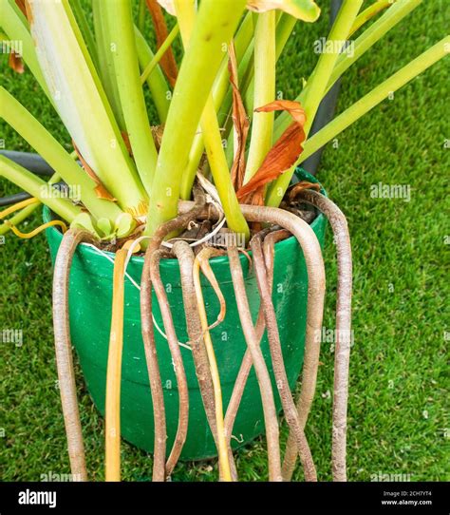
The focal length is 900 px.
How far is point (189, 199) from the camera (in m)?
1.05
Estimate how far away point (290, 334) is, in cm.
110.2
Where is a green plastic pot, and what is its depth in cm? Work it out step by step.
Location: (223, 339)
Edge pixels: (72, 342), (303, 333)
Size in pixels = √((303 − 72)² + (342 − 333)²) = 231 px
Real size ≈ 27.0 cm
Depth = focal length × real size ÷ size in pixels = 900 × 27.0 ÷ 231 = 105.2 cm
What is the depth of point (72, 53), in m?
0.94
